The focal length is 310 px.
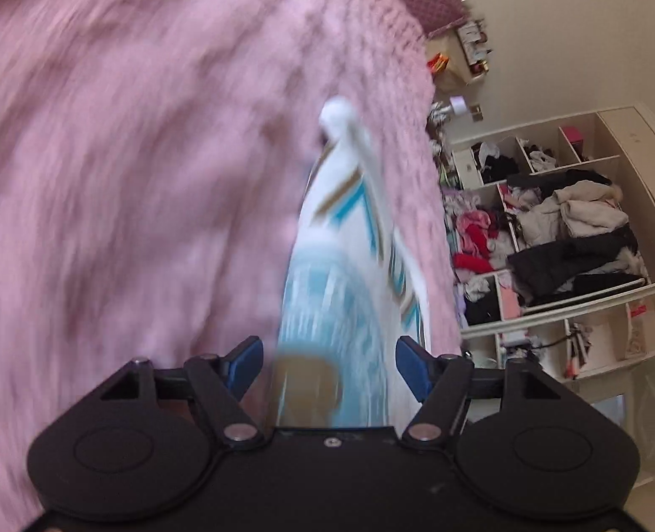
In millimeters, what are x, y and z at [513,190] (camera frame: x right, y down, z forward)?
(1462, -591, 2082)

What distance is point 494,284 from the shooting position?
1.92 m

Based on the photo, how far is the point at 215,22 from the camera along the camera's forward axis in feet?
0.51

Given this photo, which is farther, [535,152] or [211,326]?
[535,152]

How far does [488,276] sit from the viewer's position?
6.430ft

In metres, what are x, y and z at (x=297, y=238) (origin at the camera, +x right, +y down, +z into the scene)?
(-0.018, -0.017, 0.193)

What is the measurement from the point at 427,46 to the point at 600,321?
2.19m

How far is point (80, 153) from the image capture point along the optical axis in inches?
3.32

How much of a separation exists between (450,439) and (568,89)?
2847 mm

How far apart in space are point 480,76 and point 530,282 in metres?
1.45

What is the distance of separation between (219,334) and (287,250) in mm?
70

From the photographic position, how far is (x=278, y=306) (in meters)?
0.17

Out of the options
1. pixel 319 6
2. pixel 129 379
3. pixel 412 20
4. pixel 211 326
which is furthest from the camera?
pixel 412 20

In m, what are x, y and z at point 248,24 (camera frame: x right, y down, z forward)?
(-0.066, -0.196, 0.191)

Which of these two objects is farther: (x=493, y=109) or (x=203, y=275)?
(x=493, y=109)

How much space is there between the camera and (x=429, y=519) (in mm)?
35

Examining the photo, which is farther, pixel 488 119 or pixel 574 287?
pixel 488 119

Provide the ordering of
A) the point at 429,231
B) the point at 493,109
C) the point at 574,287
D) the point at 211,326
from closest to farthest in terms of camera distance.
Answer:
the point at 211,326
the point at 429,231
the point at 574,287
the point at 493,109

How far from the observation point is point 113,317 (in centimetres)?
9.3

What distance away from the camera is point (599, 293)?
4.489 feet

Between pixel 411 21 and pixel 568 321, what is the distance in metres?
2.01

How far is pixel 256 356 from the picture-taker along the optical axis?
0.399 feet

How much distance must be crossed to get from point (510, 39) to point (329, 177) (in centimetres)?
232.0
